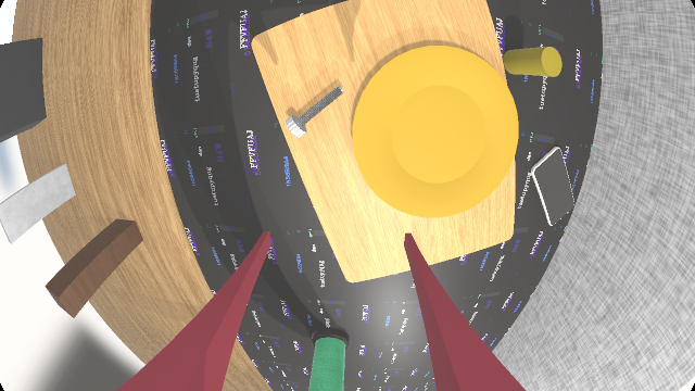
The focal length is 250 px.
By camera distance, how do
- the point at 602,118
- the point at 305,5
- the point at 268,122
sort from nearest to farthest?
the point at 305,5 → the point at 268,122 → the point at 602,118

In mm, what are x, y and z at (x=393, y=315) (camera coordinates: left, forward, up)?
(-96, 466, -251)

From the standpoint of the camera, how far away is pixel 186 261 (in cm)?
138.4

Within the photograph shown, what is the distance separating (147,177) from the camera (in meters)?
1.116

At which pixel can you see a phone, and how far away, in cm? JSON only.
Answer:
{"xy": [553, 185], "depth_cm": 31.5}

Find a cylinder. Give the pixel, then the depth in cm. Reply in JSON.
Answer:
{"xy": [533, 61], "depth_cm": 18.9}

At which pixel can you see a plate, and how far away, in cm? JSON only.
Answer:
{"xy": [434, 131], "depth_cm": 29.7}

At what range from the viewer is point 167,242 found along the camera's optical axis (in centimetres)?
132.5

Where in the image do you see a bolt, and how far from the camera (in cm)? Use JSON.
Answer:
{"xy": [299, 123], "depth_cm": 28.4}

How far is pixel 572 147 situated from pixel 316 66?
0.431 m

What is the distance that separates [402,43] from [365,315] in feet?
1.584

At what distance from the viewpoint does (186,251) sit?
1.342m

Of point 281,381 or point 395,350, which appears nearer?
point 395,350

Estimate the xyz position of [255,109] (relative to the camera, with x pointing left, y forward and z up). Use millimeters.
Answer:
(121, 296, 114)

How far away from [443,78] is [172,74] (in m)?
0.382

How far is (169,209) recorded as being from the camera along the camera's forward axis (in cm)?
120.3

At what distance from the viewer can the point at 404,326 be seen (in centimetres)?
48.4

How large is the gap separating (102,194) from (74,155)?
1.554 feet

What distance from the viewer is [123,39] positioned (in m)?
0.748

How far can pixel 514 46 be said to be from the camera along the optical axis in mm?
238

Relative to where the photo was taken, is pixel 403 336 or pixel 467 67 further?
pixel 403 336
